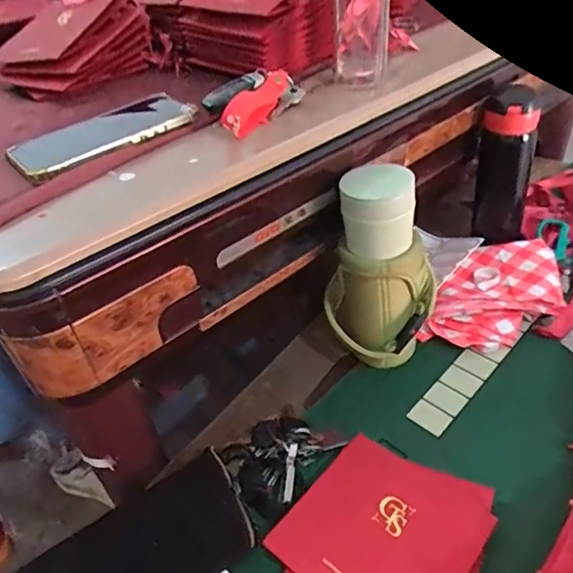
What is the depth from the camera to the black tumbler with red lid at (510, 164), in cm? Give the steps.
Edge pixels: (514, 84), (497, 243)
Real size parallel to the image plane ≈ 20.5 cm
Size in the image = sqrt((514 - 497)^2 + (243 - 84)^2) = 160 px
Focal length ≈ 500 px
Depth = focal length * real size / size in the image = 500 * 20.5 / 160 = 64.1 cm
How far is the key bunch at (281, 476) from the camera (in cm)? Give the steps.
Edge pixels: (306, 422), (238, 496)
Real size parallel to the image plane ≈ 9.6 cm
Size in the image = sqrt((306 - 238)^2 + (496 - 422)^2) = 100 px
Depth = focal length * real size / size in the image = 500 * 9.6 / 100 = 48.0 cm
